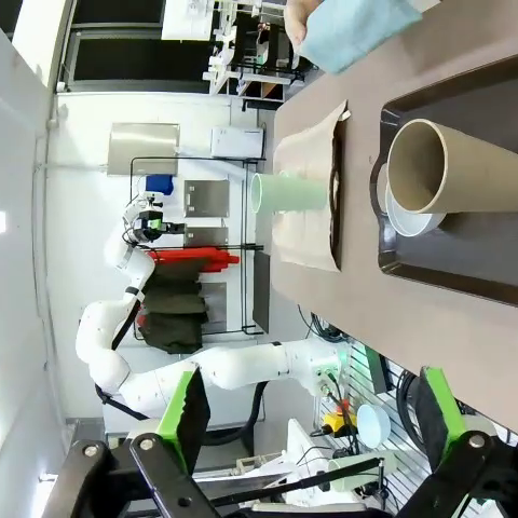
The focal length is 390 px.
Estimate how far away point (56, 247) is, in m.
3.696
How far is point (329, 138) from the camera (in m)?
0.794
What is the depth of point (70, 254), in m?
3.765
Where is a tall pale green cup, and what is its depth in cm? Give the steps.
Location: (283, 191)
Opposite edges: (288, 174), (290, 210)
Apparent size = sqrt((290 - 288)**2 + (210 - 174)**2) = 36 px
Physical size ~ 8.0 cm
Distance from the camera = focal length * physical size / apparent size = 390 * 8.0 / 36 = 86.7 cm
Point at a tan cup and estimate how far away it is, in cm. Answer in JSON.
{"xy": [487, 172], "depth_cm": 32.3}
